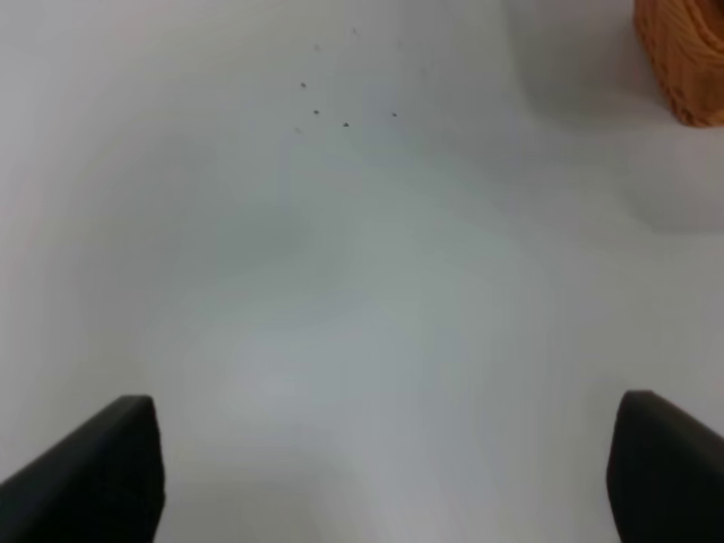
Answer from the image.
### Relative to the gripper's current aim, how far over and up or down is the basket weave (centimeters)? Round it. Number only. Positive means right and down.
(17, -5)

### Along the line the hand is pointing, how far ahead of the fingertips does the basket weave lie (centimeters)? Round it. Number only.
29

